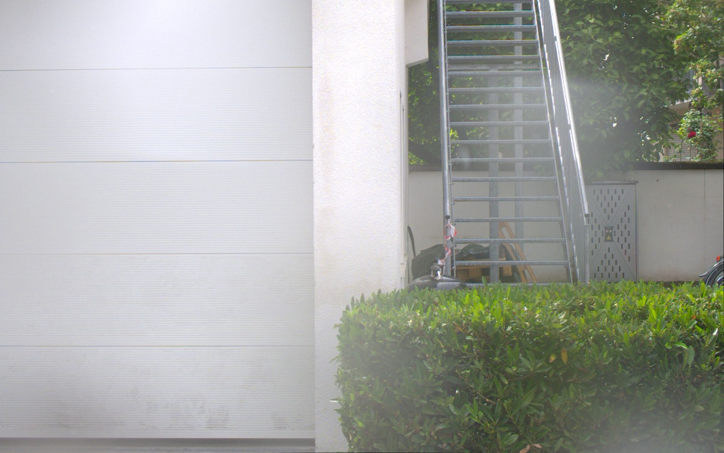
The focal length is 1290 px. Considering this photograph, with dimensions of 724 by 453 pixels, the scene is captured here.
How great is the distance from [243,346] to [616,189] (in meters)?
10.7

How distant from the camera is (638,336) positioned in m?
5.86

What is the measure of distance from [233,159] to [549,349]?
3411 mm

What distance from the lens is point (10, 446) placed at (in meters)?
8.64

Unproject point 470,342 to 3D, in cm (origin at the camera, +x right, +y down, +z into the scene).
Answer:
(50, 54, 579)

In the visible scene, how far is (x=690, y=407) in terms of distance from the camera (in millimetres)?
5813

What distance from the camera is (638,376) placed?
5773 mm

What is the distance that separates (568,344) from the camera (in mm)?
5713

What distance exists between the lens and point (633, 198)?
60.0 ft

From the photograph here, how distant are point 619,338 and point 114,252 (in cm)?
397

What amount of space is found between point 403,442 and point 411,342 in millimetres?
459

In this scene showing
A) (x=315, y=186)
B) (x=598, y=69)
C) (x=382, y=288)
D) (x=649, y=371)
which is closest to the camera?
(x=649, y=371)

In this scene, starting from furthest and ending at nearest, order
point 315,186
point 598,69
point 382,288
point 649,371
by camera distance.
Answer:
point 598,69 > point 315,186 > point 382,288 > point 649,371

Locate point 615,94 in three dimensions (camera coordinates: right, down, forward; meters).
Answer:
(3.62, -1.78, 18.26)

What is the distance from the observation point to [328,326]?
7807 mm

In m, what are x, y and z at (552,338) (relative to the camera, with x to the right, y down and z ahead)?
(0.85, 0.51, 5.74)

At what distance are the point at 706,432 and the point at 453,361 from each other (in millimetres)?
1167

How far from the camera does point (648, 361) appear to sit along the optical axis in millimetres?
5715

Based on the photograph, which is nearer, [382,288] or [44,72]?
[382,288]

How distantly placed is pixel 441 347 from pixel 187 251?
3160mm

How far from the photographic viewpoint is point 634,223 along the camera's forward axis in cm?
1825

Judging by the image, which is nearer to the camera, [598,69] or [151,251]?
[151,251]

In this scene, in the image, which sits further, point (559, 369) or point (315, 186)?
point (315, 186)
